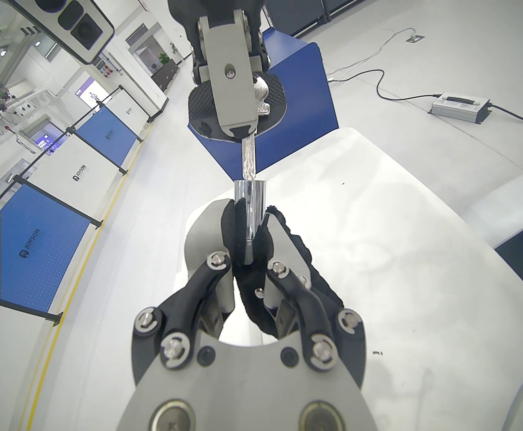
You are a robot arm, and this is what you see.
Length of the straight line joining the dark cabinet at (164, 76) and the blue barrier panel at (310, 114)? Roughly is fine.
7649 millimeters
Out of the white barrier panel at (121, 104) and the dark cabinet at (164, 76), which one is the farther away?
The dark cabinet
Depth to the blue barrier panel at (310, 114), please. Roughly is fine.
585 millimeters
